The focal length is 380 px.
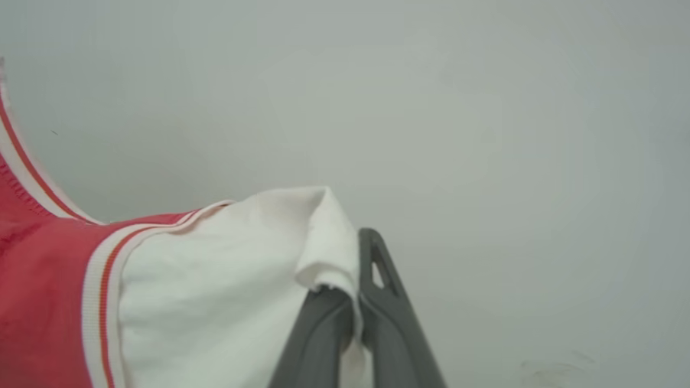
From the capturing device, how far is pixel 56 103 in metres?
0.562

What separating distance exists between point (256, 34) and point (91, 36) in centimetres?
24.4

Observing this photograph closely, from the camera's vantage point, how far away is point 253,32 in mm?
468

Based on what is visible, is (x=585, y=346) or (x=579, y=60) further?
(x=585, y=346)

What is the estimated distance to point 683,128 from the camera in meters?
0.390

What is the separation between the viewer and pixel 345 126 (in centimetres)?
47.4

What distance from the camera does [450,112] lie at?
442 mm

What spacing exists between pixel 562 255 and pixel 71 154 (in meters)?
0.724

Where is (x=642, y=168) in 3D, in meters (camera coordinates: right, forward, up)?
(0.336, 0.410, 0.029)

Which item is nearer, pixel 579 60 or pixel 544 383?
pixel 579 60

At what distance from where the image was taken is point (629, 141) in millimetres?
406

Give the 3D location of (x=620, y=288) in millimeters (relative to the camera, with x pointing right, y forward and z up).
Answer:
(351, 452, -120)

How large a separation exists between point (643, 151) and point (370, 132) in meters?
0.309

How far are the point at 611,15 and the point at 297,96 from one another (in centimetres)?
35.2

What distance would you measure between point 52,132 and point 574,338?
32.43 inches

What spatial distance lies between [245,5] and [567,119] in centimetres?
39.7

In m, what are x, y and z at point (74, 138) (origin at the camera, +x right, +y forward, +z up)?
(-0.412, 0.574, 0.085)

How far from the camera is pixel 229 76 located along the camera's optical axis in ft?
1.611

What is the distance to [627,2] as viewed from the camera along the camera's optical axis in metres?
0.374

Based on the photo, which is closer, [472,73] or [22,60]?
[472,73]

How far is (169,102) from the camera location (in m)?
0.520
